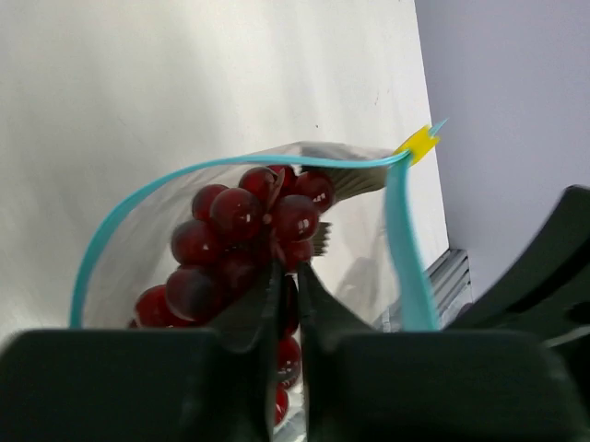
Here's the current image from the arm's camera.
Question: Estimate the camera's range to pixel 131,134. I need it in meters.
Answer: 0.271m

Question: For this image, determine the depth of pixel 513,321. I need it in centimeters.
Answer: 12.5cm

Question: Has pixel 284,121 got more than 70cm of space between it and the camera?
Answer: no

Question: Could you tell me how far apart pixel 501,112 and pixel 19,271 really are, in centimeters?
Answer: 71.5cm

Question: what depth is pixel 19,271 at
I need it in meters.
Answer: 0.223m

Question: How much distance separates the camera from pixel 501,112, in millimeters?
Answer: 634mm

